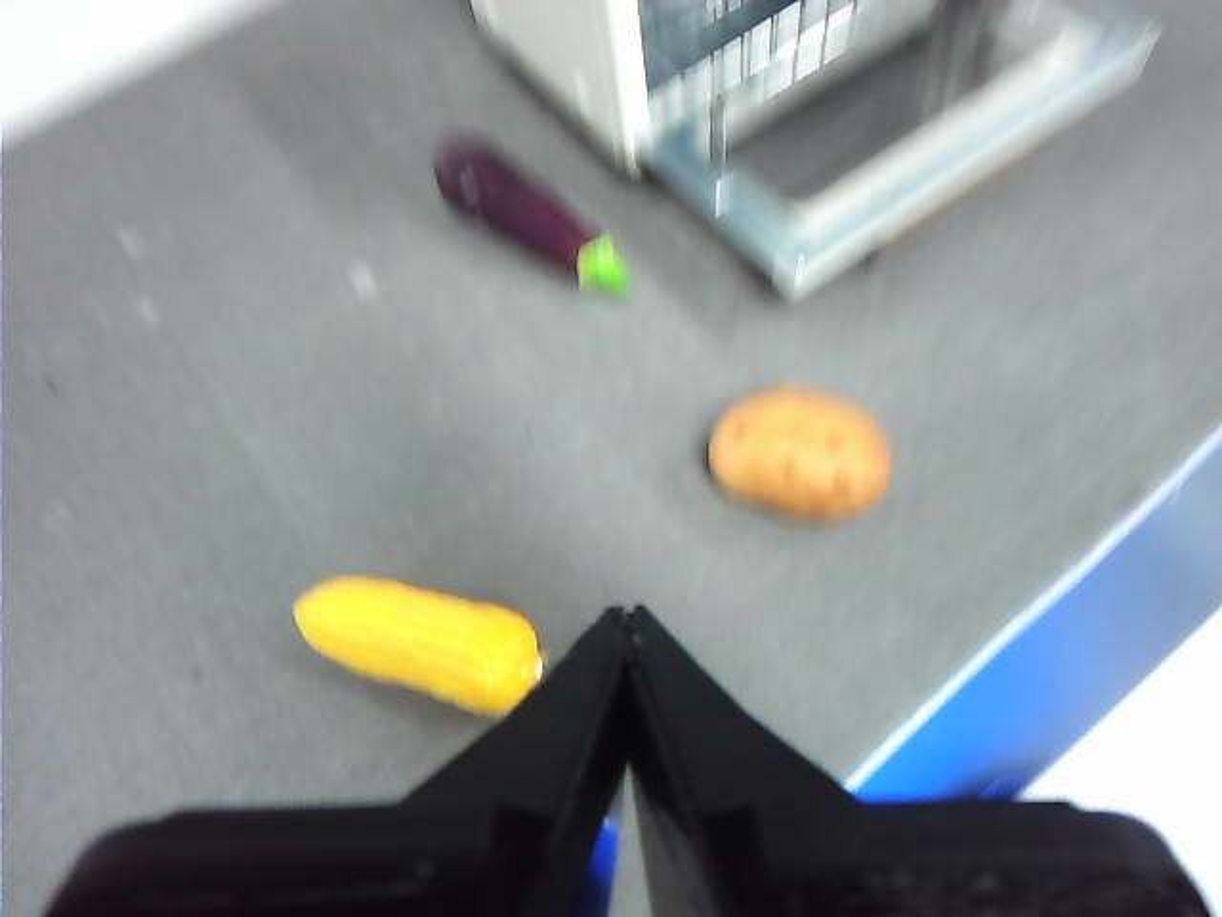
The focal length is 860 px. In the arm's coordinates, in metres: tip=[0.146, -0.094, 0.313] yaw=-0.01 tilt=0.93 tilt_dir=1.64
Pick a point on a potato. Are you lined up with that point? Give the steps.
Potato: pixel (799, 453)
Where the gripper would land if it went straight down: (711, 903)
Offset right in the picture ≈ 0.057 m
Offset up in the picture ≈ 0.194 m
Picture right, in the arm's axes = (cos(yaw), sin(yaw)) = (cos(-0.01), sin(-0.01)) = (1.000, -0.010)
Picture up, in the arm's axes = (-sin(yaw), cos(yaw)) = (0.010, 1.000)
Move = offset right * picture right + offset up * picture up = 0.057 * (1.000, -0.010) + 0.194 * (0.010, 1.000) = (0.059, 0.193) m
New position = tip + move = (0.146, -0.094) + (0.059, 0.193) = (0.205, 0.099) m
Distance to move = sqrt(0.059^2 + 0.193^2) = 0.202 m
Lined up (within 0.02 m)? 0.202 >= 0.02, so no
